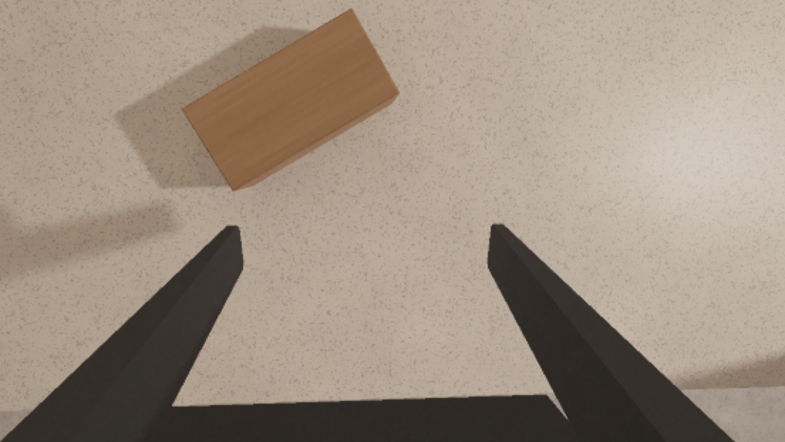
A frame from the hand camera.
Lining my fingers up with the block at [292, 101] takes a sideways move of 3.1 cm to the left.
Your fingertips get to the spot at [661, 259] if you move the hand 16.4 cm to the right, 5.8 cm down and 9.4 cm forward.
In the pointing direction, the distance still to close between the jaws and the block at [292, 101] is 7.2 cm.
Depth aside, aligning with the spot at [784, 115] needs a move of 22.7 cm to the right and 1.8 cm up.
